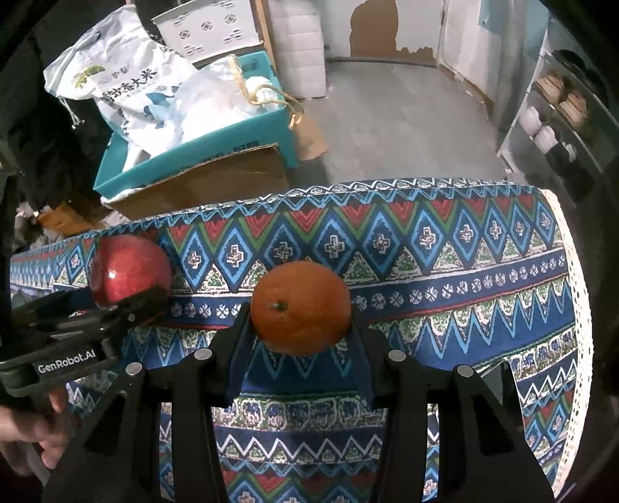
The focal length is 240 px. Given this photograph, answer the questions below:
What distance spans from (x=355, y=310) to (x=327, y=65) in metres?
1.43

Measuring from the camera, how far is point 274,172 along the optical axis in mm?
387

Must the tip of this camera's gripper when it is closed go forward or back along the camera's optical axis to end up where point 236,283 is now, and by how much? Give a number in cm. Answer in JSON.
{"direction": "forward", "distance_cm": 4.5}

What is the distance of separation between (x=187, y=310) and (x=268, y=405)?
0.319 ft

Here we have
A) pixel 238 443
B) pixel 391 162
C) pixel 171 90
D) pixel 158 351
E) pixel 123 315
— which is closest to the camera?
pixel 123 315

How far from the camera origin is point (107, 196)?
310mm

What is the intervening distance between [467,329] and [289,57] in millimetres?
959

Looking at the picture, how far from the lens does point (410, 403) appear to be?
5.2 cm

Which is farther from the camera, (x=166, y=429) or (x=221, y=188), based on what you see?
(x=221, y=188)

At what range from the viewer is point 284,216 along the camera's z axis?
17.5 centimetres

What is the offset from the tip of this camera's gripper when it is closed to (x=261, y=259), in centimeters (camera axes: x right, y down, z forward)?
(-2.9, -3.0, 4.4)

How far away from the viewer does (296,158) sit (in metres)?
0.38

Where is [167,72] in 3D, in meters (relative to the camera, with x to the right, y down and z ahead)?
(-0.257, -0.347, 0.316)

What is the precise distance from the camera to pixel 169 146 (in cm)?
33.1

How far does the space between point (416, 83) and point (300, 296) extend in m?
1.34

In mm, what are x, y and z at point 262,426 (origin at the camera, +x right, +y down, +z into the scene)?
(-27, 128, 138)

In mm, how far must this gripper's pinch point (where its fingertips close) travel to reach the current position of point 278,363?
54

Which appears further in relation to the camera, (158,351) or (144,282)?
(158,351)

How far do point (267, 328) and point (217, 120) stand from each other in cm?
32.9

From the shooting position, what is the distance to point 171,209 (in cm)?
39.0

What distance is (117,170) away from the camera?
346 millimetres

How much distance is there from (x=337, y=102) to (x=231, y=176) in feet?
2.45

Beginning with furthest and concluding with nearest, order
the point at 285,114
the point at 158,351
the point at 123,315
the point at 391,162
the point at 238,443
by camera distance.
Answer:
the point at 391,162 > the point at 285,114 > the point at 158,351 > the point at 238,443 > the point at 123,315

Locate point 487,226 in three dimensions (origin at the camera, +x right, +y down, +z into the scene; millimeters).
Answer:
(158, -20, 154)

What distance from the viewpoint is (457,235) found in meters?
0.16

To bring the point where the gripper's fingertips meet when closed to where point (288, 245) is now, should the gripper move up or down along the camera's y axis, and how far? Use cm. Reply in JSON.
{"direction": "up", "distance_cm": 4.0}

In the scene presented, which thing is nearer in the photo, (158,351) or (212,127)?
(158,351)
